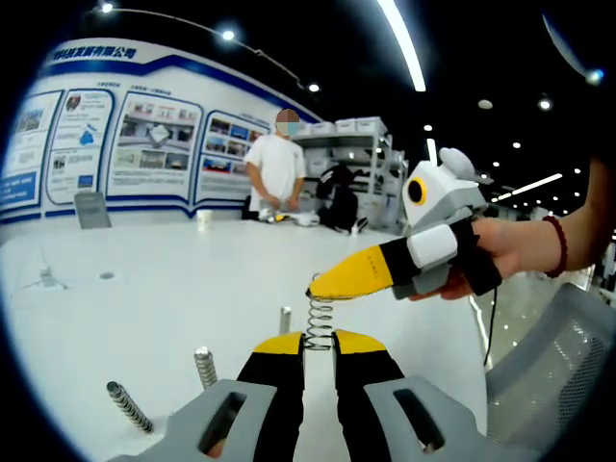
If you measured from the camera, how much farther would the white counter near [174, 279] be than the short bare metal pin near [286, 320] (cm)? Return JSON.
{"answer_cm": 12.6}
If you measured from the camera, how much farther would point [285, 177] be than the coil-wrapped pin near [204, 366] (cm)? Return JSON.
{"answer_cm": 143.4}
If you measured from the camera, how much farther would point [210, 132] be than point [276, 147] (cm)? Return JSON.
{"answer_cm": 40.2}
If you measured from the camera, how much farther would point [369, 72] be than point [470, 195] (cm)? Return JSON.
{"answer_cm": 203.7}
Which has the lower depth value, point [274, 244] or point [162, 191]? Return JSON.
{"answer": "point [274, 244]"}
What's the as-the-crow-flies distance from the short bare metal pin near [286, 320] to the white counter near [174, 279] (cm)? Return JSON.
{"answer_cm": 27.7}
